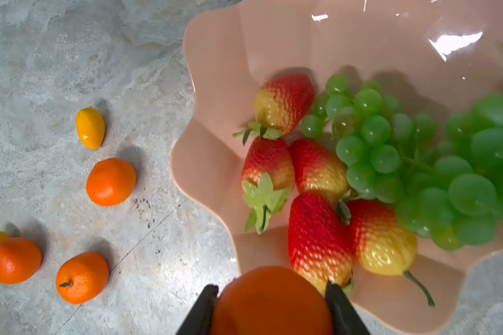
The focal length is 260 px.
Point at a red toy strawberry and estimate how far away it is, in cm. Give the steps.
Location: (319, 168)
Edges: (291, 156), (346, 191)
Span in the image = sqrt((346 - 291)^2 + (191 - 156)^2) = 65 px
Real span ≈ 4.8 cm
Depth = focal length * real span / span in the image = 260 * 4.8 / 65 = 19.2 cm
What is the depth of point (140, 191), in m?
0.257
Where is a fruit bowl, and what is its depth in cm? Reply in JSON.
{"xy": [387, 10], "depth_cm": 20.3}
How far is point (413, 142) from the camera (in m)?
0.171
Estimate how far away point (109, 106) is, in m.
0.271
